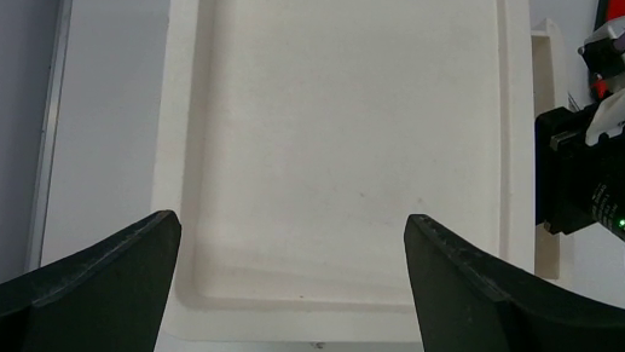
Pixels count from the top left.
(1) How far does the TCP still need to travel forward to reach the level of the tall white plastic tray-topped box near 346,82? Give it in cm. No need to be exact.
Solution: 12
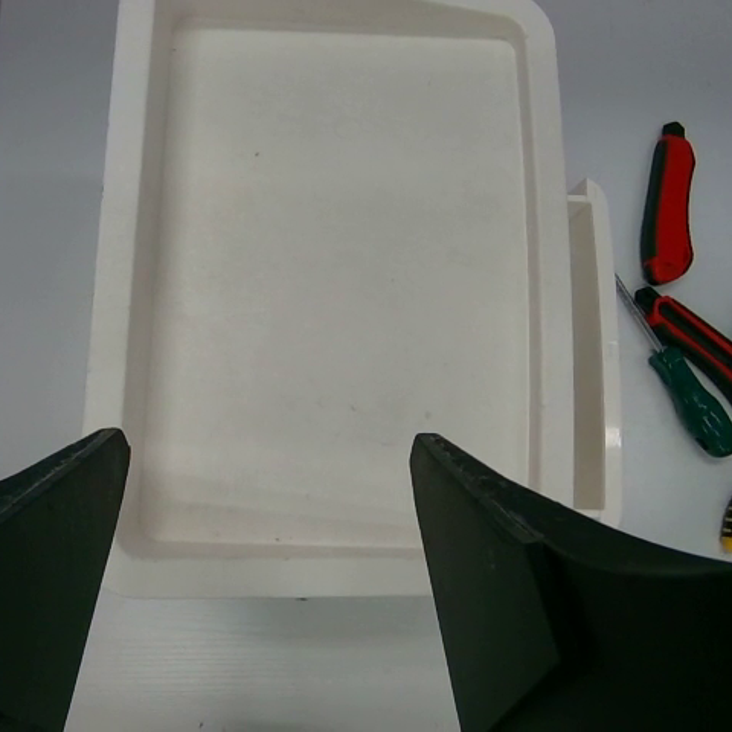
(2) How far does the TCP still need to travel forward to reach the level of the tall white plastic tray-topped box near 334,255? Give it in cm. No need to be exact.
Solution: 12
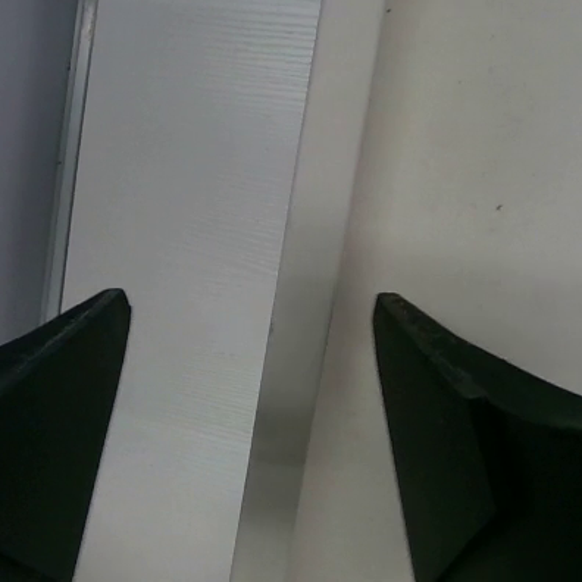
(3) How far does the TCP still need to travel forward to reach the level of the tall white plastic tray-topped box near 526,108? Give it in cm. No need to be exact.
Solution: 5
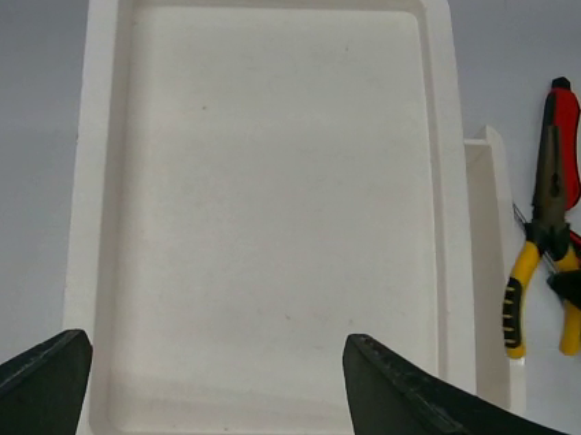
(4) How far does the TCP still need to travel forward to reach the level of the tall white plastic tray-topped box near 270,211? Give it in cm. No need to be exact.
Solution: 12
